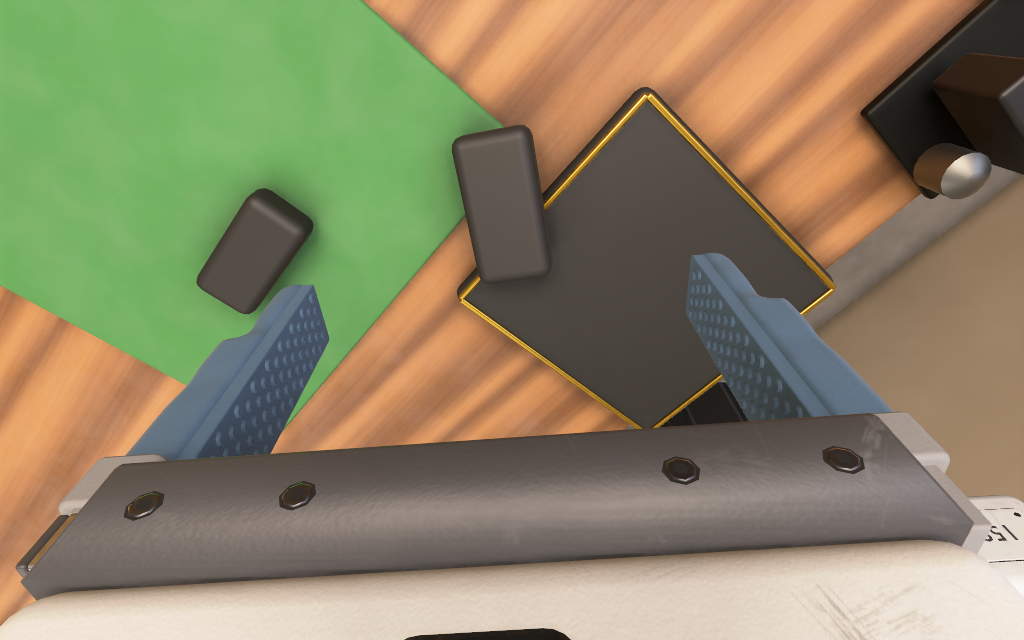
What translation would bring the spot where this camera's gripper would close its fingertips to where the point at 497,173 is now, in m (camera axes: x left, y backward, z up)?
(0.006, -0.176, 0.086)

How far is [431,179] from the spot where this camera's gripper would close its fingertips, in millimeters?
235

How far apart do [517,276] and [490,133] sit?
93mm

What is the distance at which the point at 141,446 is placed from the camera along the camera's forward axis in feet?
0.333

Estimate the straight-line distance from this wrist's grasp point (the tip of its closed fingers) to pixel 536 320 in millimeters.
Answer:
256

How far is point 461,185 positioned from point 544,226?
60mm

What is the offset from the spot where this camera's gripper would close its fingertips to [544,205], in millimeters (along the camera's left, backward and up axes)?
(-25, -206, 72)

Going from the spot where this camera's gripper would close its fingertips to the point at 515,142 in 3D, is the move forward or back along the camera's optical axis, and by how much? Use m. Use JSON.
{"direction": "forward", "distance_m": 0.167}

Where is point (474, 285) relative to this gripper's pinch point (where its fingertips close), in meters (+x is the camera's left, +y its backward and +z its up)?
(0.025, -0.237, 0.019)

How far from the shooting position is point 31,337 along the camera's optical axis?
17.42 inches

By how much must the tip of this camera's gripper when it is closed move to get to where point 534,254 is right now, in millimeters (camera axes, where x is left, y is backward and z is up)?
(-18, -194, 37)

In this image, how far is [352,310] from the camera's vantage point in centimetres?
42.6

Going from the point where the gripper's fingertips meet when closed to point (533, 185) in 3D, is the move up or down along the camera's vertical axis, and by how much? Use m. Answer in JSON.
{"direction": "up", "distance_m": 0.079}

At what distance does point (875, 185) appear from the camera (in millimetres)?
387

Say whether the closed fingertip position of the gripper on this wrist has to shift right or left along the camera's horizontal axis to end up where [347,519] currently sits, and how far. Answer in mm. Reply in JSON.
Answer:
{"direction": "left", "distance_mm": 18}

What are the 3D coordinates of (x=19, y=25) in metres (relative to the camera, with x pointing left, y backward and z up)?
(0.296, -0.324, 0.177)

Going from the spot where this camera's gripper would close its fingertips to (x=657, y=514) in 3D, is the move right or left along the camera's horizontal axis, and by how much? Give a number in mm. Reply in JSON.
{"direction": "right", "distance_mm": 20}

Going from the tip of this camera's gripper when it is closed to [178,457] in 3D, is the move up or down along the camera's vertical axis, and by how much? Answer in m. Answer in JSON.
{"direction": "down", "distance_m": 0.032}

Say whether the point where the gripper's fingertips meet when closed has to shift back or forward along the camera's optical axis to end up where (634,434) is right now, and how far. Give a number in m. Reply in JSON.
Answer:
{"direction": "back", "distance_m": 0.088}

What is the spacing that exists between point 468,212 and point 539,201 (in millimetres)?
47
